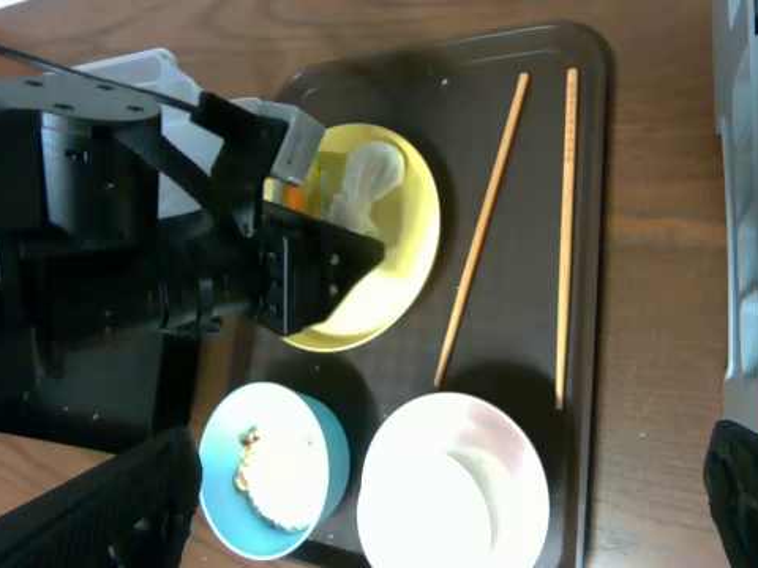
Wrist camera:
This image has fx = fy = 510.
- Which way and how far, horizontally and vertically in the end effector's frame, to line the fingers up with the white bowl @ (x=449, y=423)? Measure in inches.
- right by 0.1 in; down by 5.6 in
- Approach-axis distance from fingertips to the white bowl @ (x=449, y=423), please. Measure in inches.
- ~7.2 in
